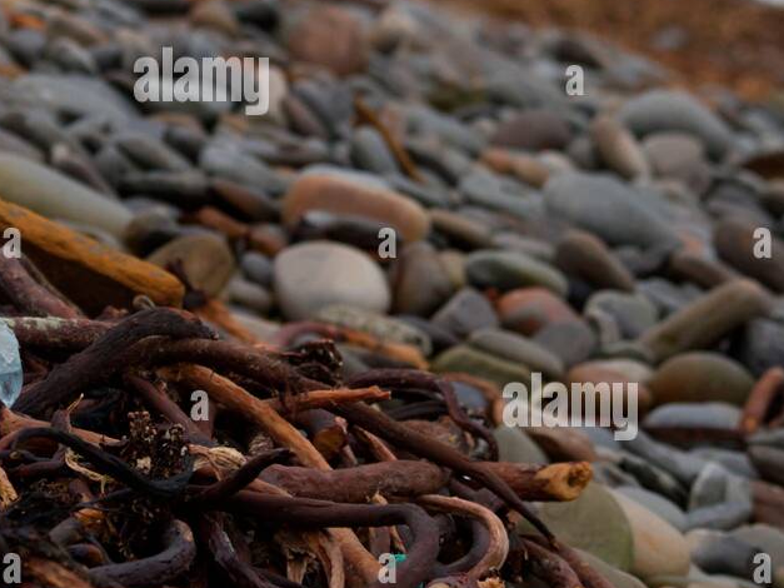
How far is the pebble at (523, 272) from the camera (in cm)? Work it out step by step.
Edges: (465, 270), (564, 276)
Actual size ≈ 28.4 cm
Size in pixels = √((564 - 465)² + (276 - 270)²) = 99 px
Focal length ≈ 1420 px
Distance = focal length · actual size / size in pixels = 1420 · 28.4 / 99 = 407.4 cm
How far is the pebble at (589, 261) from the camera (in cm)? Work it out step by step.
Edges: (560, 236), (630, 292)
Actual size ≈ 26.9 cm
Size in pixels = √((630 - 560)² + (292 - 236)²) = 90 px
Distance = focal length · actual size / size in pixels = 1420 · 26.9 / 90 = 424.4 cm
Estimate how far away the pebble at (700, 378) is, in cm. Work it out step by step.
Edges: (647, 381), (755, 381)
Actual size ≈ 29.4 cm
Size in pixels = 755 - 647 = 108 px
Distance = focal length · actual size / size in pixels = 1420 · 29.4 / 108 = 386.6 cm
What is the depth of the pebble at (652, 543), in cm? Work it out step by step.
Edges: (625, 492), (649, 584)
Actual size ≈ 19.9 cm
Size in pixels = √((649 - 625)² + (584 - 492)²) = 95 px
Distance = focal length · actual size / size in pixels = 1420 · 19.9 / 95 = 297.5 cm
